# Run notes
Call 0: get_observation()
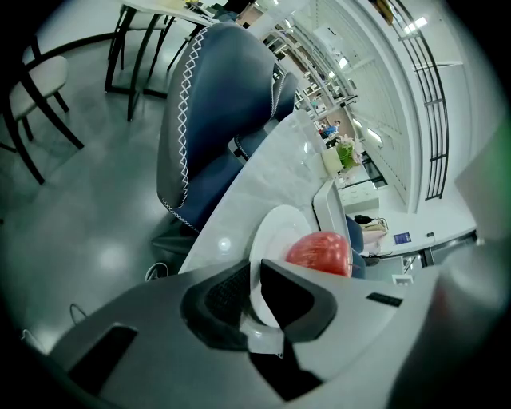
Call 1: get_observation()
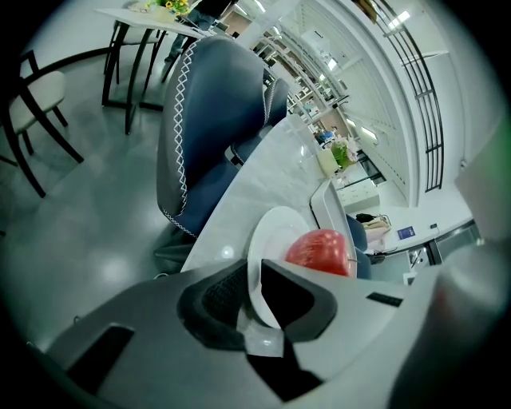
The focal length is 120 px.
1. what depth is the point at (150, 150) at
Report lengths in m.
0.757 metres from the camera.
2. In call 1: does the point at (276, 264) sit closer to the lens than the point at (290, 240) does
yes
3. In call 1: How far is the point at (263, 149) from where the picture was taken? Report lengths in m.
0.202 metres, roughly.
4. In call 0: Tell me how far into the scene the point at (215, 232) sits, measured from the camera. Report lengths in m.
Around 0.094 metres.
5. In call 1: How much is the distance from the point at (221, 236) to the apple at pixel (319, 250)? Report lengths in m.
It's about 0.102 metres.
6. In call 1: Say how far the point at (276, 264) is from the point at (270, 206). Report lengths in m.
The distance is about 0.081 metres.
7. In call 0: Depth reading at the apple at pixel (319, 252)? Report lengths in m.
Maybe 0.116 metres.
